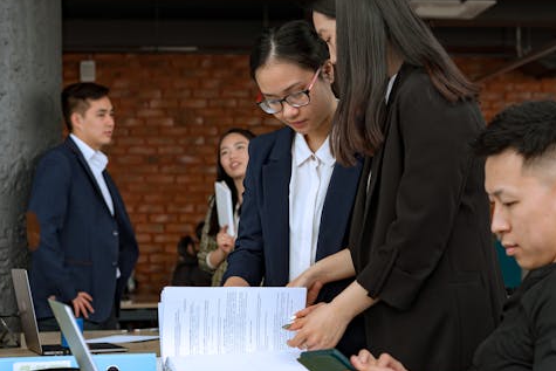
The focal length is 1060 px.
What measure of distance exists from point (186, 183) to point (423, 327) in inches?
338

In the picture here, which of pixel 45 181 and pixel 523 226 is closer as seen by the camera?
pixel 523 226

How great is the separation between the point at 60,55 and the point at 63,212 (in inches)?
29.3

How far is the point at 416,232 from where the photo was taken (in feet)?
6.61

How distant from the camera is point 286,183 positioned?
2569mm

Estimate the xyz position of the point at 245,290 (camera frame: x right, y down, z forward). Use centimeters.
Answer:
(-6, 21, 209)

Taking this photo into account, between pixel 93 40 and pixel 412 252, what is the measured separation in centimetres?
817

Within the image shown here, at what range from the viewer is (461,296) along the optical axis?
2070mm

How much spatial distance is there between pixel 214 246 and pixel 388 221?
330 cm

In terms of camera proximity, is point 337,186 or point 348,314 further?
point 337,186

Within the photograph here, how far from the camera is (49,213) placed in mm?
4229

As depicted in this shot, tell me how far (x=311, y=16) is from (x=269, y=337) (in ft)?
2.30

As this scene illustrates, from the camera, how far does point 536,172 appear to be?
5.56 ft

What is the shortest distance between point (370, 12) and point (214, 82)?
28.2 ft

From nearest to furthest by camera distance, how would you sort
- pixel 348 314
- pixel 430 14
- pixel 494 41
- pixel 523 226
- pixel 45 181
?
pixel 523 226 → pixel 348 314 → pixel 45 181 → pixel 430 14 → pixel 494 41

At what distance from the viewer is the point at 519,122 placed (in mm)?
1728

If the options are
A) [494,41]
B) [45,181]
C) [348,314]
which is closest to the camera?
[348,314]

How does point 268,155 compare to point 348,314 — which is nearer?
point 348,314

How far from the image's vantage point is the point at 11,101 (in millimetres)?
4313

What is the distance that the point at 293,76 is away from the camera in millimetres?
2522

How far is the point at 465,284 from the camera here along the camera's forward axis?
2074mm

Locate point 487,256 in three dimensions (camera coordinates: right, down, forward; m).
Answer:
(0.42, 0.14, 2.12)

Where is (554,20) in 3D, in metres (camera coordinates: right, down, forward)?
(2.49, -1.49, 9.49)
